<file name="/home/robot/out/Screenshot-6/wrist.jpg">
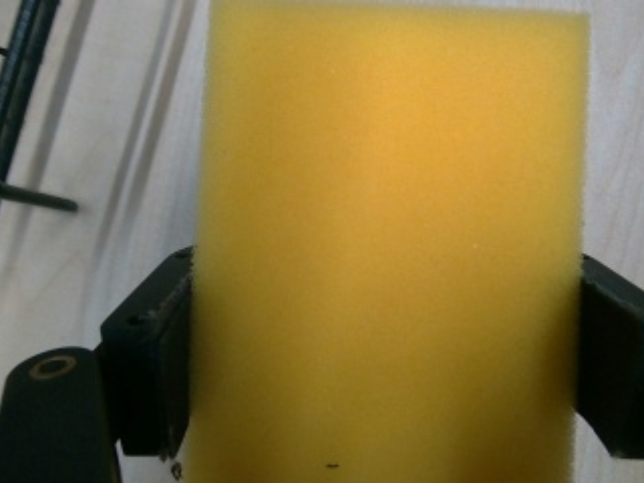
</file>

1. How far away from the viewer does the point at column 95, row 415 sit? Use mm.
56 mm
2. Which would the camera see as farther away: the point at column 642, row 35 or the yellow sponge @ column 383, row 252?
the point at column 642, row 35
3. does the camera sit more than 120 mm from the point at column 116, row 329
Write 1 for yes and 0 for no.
0
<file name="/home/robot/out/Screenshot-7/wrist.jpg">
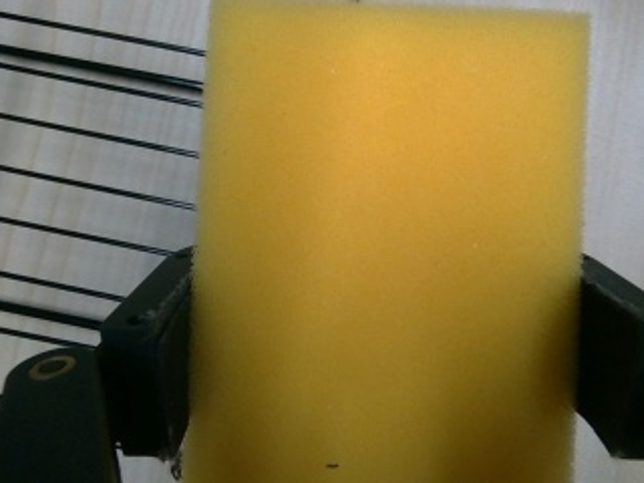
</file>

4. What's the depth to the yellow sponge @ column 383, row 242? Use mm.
69 mm
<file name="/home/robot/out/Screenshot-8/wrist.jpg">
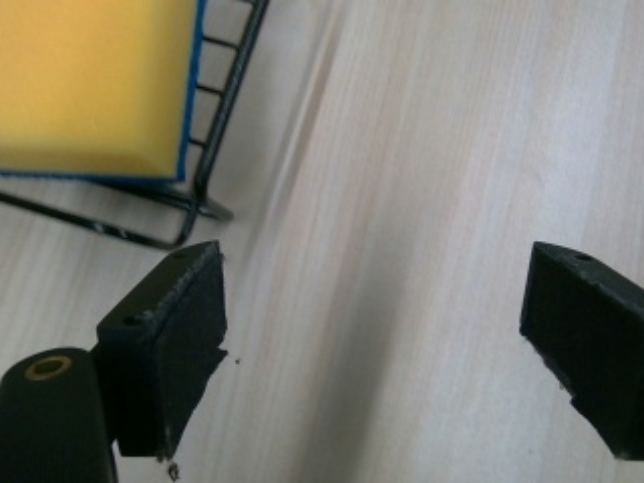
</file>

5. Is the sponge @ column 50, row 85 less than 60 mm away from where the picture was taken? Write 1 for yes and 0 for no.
0
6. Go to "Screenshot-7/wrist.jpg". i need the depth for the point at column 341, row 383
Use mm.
70 mm
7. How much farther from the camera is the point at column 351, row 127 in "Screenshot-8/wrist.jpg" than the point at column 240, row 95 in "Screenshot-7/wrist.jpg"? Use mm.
109 mm
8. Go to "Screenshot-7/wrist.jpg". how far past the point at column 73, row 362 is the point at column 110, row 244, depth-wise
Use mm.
116 mm
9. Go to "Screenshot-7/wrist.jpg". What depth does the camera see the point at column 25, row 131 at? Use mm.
186 mm
